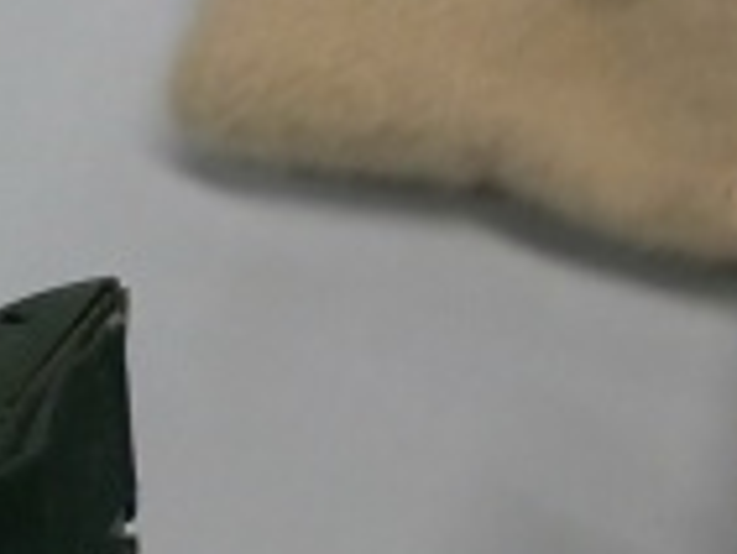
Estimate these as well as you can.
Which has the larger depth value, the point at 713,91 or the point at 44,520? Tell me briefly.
It would be the point at 713,91.
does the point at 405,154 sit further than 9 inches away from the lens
No
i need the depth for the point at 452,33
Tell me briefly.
The camera is 6.6 inches from the point at 452,33.
